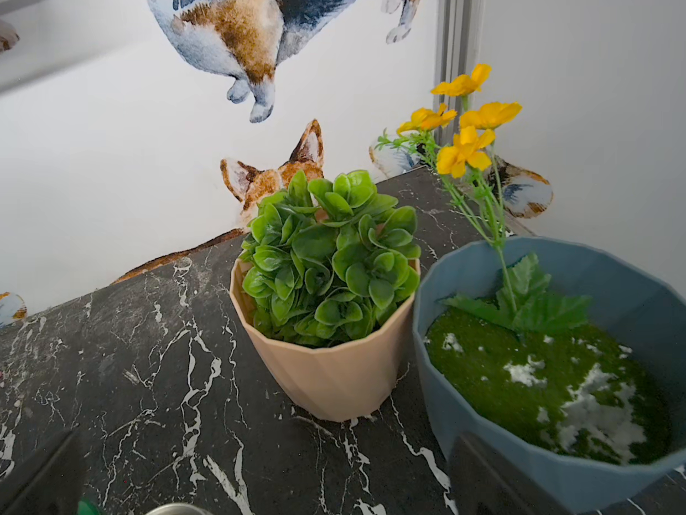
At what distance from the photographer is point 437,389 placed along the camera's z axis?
219 mm

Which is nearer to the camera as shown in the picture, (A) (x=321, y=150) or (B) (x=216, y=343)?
(B) (x=216, y=343)

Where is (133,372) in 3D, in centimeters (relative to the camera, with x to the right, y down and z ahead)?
(-22.6, 11.7, 37.0)

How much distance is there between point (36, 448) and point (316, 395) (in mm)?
292

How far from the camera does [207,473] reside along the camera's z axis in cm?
30.2

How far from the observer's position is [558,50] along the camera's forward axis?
0.40 meters

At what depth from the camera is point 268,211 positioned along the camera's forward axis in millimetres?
255

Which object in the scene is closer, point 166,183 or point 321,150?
point 166,183

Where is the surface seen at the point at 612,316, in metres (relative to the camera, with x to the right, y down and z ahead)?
(0.161, 0.033, 0.272)

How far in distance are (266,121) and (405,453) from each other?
0.37 metres

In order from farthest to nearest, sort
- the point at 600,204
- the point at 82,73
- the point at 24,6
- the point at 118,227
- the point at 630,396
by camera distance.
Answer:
the point at 118,227 → the point at 600,204 → the point at 82,73 → the point at 24,6 → the point at 630,396

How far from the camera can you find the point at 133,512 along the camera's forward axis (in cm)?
28.4

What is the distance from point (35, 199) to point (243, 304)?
34.2 centimetres

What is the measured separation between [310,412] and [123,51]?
1.266 feet

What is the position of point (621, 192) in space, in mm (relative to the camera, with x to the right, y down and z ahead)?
(248, -57, 399)

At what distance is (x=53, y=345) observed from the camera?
402 mm

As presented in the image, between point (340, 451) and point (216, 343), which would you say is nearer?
point (340, 451)

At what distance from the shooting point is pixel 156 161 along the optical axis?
428 millimetres

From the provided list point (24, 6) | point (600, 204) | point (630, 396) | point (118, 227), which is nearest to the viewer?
point (630, 396)

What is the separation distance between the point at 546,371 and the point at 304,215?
0.17 metres

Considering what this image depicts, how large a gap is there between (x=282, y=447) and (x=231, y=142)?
33.3 cm

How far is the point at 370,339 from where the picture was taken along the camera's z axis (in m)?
0.23

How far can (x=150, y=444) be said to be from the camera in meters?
0.32
